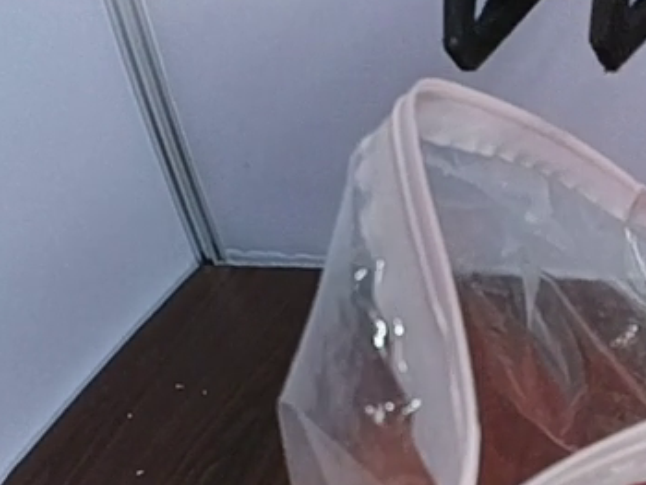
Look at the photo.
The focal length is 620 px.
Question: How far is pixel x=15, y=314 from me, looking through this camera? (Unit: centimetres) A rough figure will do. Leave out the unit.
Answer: 61

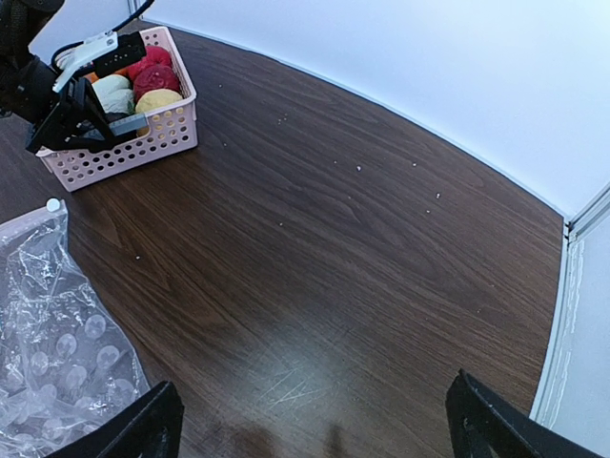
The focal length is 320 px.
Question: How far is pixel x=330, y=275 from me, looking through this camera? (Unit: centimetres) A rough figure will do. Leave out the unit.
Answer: 33

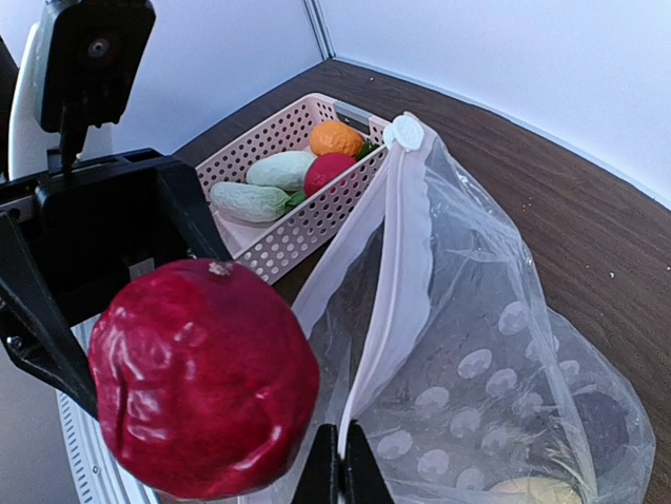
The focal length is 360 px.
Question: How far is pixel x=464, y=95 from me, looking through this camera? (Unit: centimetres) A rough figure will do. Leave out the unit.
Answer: 59

